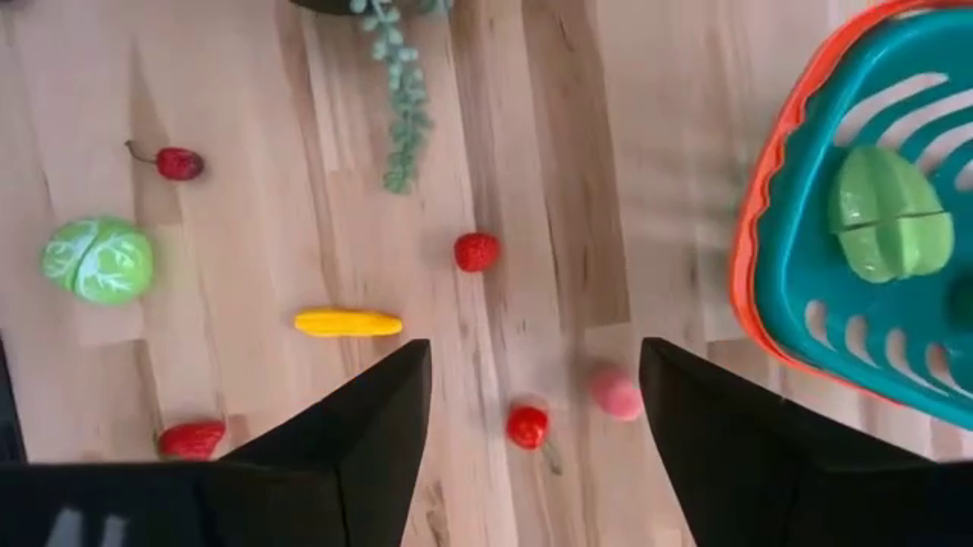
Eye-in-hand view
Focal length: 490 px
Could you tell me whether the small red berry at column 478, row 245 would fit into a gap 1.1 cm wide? nope
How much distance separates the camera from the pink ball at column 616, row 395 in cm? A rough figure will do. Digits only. 28
